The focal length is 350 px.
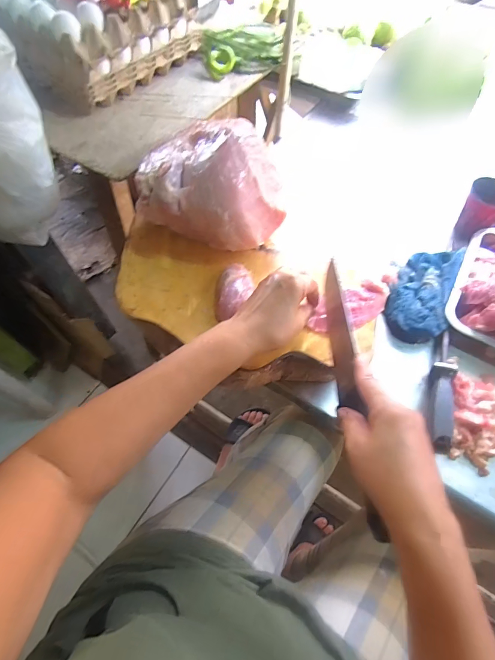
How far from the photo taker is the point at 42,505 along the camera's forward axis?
0.24 m

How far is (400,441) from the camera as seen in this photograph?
0.917 feet

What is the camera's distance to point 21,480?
0.832 ft

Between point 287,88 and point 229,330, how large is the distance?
65.9 centimetres

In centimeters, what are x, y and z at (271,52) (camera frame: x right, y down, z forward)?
(4.9, -57.0, 70.8)

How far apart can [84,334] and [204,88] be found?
0.71 meters

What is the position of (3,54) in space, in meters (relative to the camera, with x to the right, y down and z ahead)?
(-0.310, -0.351, 0.439)

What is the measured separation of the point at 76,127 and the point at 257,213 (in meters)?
0.38

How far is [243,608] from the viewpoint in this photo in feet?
1.14

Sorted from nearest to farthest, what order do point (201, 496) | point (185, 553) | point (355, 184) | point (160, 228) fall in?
1. point (185, 553)
2. point (201, 496)
3. point (160, 228)
4. point (355, 184)

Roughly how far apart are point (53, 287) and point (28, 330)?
0.36 metres

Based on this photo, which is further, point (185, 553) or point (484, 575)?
point (484, 575)

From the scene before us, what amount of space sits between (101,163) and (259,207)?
274 millimetres

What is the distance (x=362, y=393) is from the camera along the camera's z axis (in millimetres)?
328

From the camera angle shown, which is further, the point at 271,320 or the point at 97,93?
the point at 97,93

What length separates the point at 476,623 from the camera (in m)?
0.24

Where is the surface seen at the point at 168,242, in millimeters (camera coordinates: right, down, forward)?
(-118, -131, 517)

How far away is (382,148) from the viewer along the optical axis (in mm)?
864

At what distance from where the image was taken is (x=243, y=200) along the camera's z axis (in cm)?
44.0

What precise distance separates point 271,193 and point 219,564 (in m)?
0.47

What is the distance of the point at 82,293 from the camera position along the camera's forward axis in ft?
3.52

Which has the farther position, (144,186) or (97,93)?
(97,93)

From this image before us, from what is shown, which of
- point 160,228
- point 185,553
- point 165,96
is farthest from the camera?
point 165,96
